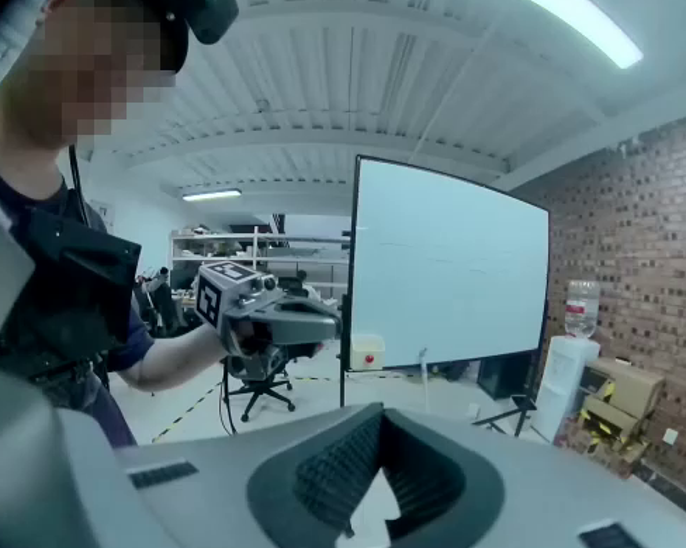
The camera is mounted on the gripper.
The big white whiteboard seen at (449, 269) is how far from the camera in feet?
2.9
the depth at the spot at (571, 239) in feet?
4.1
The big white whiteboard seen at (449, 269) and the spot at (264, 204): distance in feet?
14.3
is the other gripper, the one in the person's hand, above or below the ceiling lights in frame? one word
Below
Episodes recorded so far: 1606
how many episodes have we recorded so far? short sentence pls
We've recorded 1606 episodes so far.
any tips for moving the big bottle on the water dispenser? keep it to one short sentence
Lift it with both hands and keep it upright once it's off so the water doesn't spill.
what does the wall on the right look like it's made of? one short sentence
It looks like it's made of brick.
